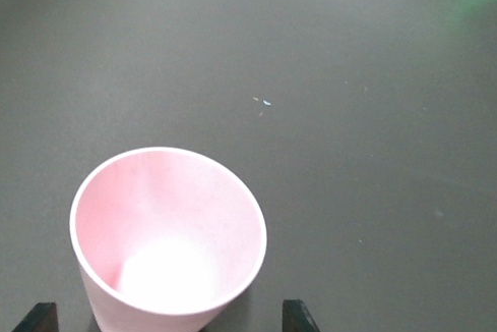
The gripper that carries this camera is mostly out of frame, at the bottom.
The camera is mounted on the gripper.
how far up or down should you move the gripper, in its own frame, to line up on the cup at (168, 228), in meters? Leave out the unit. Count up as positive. 0.033
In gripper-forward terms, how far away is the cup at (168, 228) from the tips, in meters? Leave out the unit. 0.046
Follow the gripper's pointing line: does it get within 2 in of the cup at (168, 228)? Yes.
